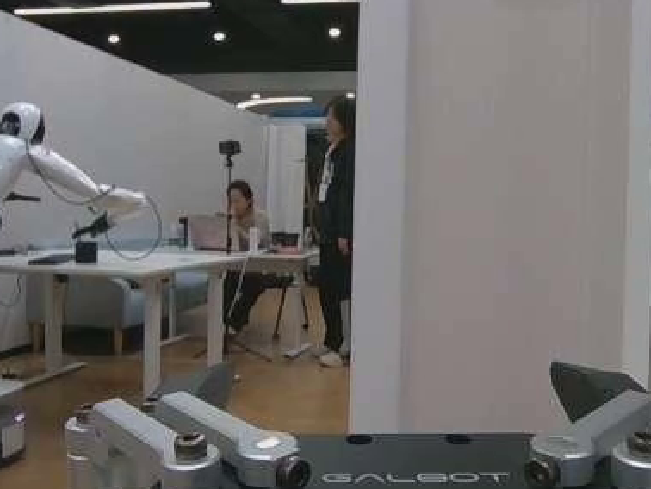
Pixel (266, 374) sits 417.6 cm from the camera.
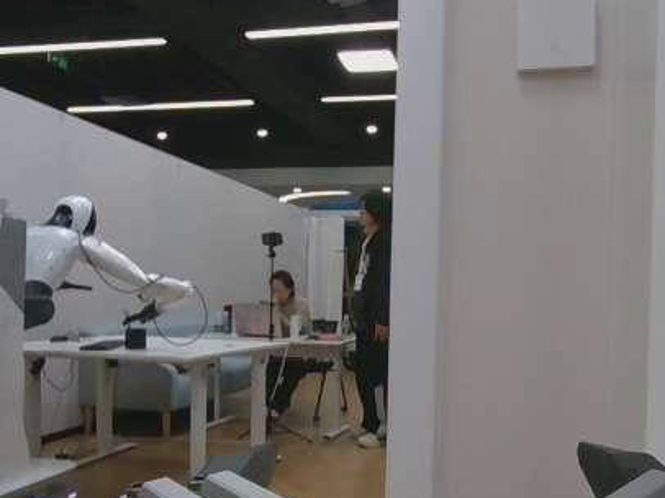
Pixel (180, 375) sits 424.1 cm from the camera.
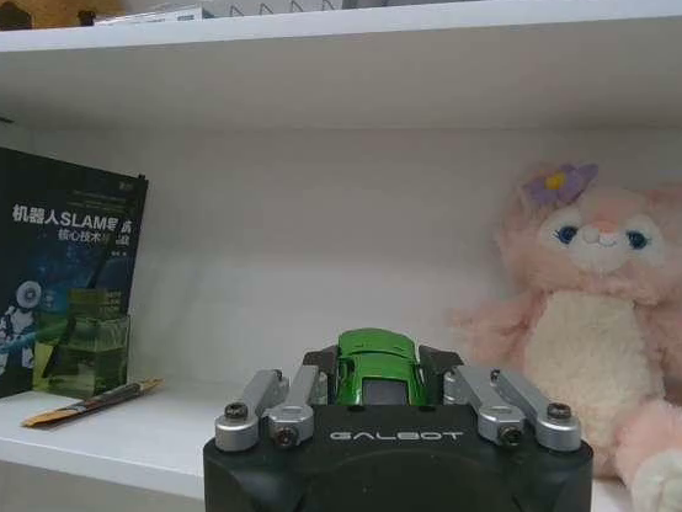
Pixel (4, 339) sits 50.5 cm from the camera.
